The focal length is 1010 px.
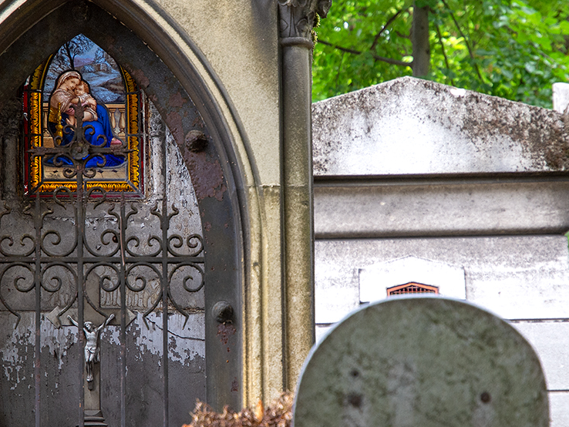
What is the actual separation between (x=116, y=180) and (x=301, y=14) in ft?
4.41

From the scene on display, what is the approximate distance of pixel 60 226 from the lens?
536 centimetres

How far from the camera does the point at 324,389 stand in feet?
11.0

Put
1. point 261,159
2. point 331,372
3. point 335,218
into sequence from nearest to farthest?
point 331,372 → point 261,159 → point 335,218

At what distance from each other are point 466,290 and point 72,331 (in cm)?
285

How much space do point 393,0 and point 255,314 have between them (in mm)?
8932

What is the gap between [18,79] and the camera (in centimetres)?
508

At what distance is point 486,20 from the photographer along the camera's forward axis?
12495 mm

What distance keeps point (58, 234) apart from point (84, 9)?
1160 mm

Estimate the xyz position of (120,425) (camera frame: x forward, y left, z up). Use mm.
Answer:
(5513, 901, -1165)

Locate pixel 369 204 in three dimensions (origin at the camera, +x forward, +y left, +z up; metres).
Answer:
(7.18, -0.60, 0.06)

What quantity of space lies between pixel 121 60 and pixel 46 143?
2.15ft

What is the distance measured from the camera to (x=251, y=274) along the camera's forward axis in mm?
4815

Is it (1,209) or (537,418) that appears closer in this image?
(537,418)

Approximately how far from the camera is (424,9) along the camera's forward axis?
12739mm

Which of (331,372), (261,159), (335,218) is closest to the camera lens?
(331,372)

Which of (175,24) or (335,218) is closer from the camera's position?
(175,24)

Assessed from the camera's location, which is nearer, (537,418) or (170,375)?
(537,418)

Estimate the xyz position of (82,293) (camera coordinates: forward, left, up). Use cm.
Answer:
(510, 103, -41)

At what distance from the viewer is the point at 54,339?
591 cm

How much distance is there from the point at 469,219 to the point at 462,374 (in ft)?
12.9

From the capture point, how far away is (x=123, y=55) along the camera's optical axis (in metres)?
5.11

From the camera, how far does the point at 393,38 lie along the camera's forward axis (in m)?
13.5
